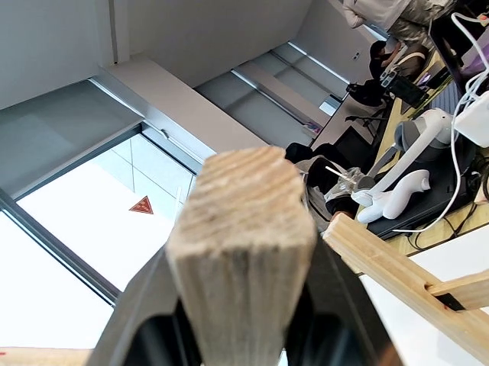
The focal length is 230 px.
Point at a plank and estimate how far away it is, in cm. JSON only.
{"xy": [240, 245], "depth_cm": 5.8}
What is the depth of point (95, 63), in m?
1.67
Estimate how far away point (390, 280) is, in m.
0.21
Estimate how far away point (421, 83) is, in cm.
119.0
